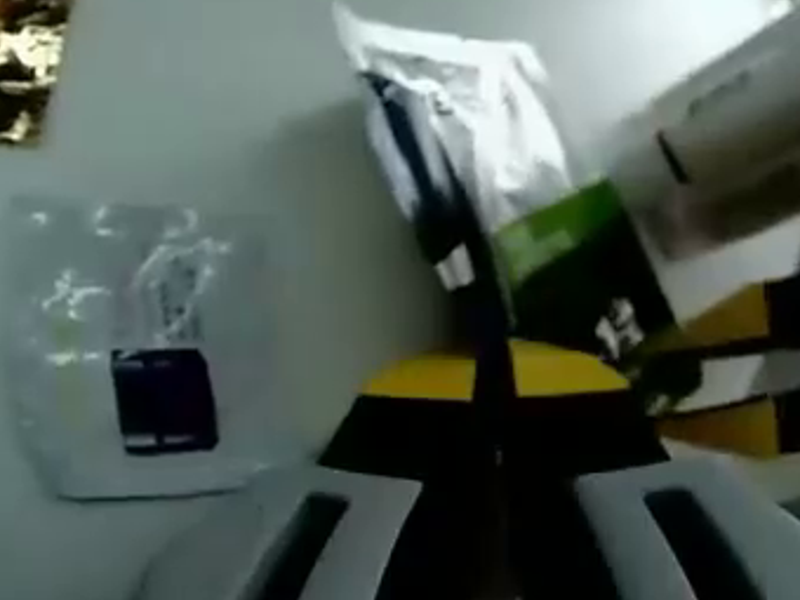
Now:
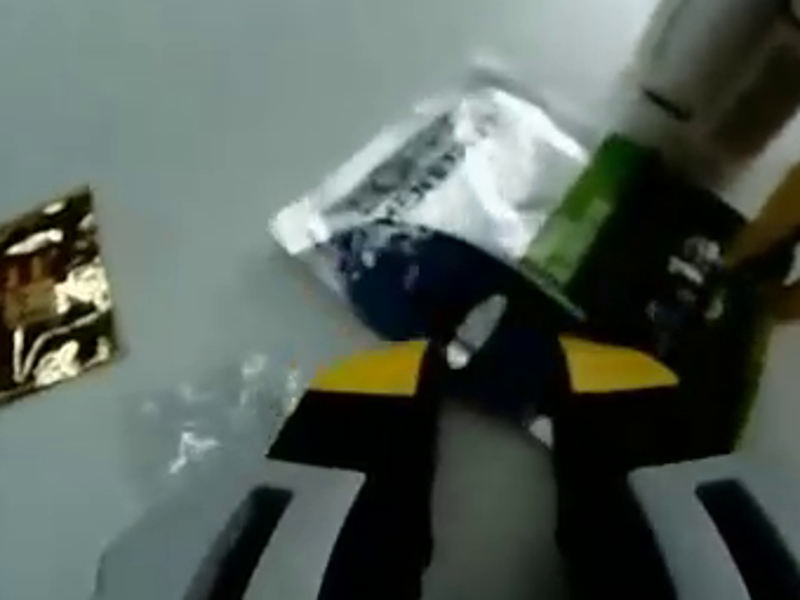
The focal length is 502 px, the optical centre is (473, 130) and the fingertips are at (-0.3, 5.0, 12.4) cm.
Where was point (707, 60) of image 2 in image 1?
[731, 141]
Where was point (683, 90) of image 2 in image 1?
[697, 155]
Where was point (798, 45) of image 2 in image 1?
out of view
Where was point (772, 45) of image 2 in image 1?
[788, 160]
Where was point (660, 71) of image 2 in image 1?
[688, 127]
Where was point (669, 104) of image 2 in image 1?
[675, 161]
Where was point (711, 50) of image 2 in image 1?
[740, 135]
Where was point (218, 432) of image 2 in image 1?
[109, 279]
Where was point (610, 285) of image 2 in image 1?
[542, 321]
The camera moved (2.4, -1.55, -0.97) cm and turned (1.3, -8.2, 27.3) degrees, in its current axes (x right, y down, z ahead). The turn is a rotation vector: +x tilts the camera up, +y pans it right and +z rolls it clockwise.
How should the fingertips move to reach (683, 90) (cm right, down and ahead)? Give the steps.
Same point in image 1: (697, 155)
Lens distortion: large, but it mostly cancels out here
With the camera's turn undone = (697, 155) rotated by (-1.3, 8.2, -27.3) degrees = (774, 37)
Disparity in x = 774 - 683 = 91 px
Pixels from centre = 774 - 473 = 301 px
Depth = (focal length * move right - pixels from centre * move ahead) / disparity = (502 * 2.4 - 301 * (-0.97)) / 91 = (1204.8 - (-291.97)) / 91 = 1496.77 / 91 = 16.4 cm
Right of the camera: about 7.3 cm
Down from the camera: about -1.4 cm
From the fingertips = (right, down, depth) - fingertips = (7.3, -1.4, 16.4) - (-0.3, 5.0, 12.4) = (7.6, -6.4, 4.0) cm
Is that point where the fingertips would close? no
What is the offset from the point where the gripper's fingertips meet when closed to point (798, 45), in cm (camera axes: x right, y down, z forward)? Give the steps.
Same point in image 1: out of view, so can't triangulate
Depth by eye: about 13.5 cm
Right of the camera: about 10.5 cm
Down from the camera: about -2.7 cm
From the fingertips = (right, down, depth) - fingertips = (10.5, -2.7, 13.5) - (-0.3, 5.0, 12.4) = (10.8, -7.7, 1.1) cm
Is that point where the fingertips would close? no
